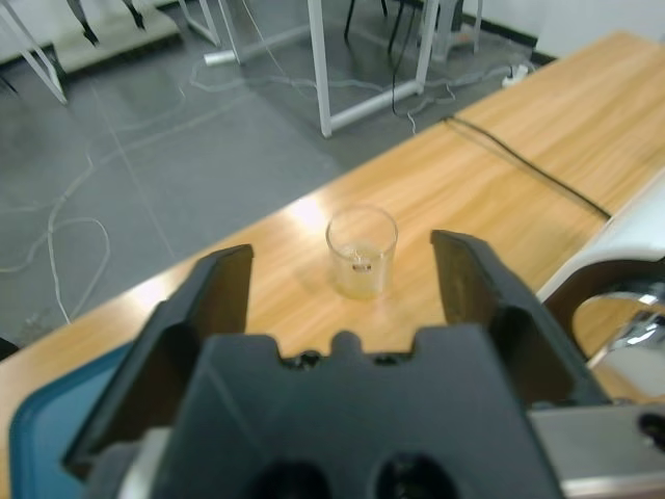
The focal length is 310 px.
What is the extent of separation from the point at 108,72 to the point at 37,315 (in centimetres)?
247.5

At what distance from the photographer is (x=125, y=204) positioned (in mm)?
1691

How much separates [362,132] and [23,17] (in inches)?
133.23

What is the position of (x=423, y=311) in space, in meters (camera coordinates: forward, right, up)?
(0.341, 0.093, -0.046)

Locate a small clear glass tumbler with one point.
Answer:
(362, 254)

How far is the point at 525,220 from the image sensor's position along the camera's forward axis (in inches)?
15.80

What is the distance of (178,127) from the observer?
6.803 feet

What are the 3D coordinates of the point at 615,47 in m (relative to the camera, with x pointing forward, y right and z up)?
(0.643, 0.603, 0.485)

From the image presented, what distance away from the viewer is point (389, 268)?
0.329 meters

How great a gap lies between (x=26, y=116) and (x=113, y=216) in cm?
178.3

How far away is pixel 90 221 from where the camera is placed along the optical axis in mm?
1637

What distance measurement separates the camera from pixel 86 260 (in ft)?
4.890

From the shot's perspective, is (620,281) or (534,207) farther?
(534,207)

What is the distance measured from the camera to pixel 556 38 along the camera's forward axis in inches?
84.31

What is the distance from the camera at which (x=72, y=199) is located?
1753 mm

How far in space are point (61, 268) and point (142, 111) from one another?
4.515 feet

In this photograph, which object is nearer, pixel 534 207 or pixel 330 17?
pixel 534 207

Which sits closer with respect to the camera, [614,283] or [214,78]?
[614,283]
